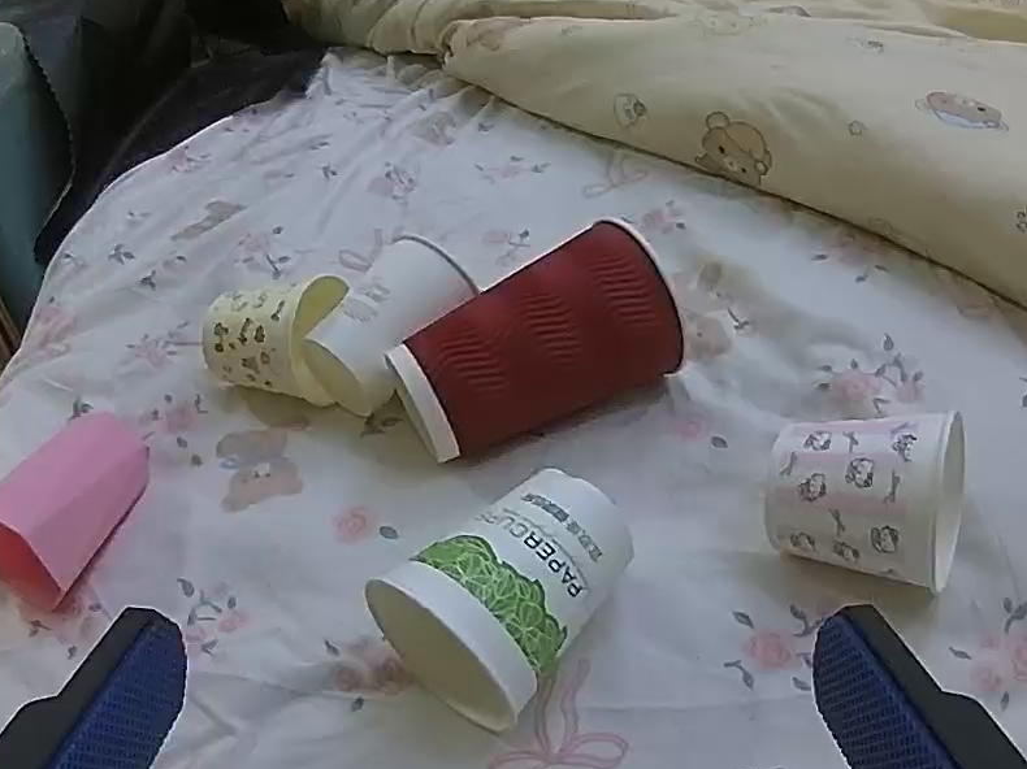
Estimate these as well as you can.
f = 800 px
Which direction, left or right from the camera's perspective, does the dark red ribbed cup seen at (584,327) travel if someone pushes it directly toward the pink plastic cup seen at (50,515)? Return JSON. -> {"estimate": "left"}
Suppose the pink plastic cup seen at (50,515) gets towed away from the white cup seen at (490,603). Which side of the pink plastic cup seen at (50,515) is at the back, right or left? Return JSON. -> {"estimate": "right"}
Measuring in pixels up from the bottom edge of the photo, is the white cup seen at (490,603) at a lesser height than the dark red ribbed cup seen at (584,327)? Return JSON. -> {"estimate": "yes"}
